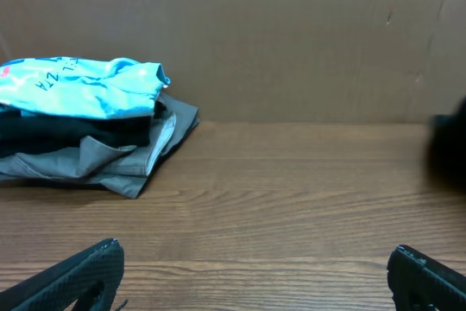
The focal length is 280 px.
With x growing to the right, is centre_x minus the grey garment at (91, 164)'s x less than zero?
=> No
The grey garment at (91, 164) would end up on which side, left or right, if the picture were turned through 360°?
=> Left
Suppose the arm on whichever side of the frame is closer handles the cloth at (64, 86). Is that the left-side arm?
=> Yes
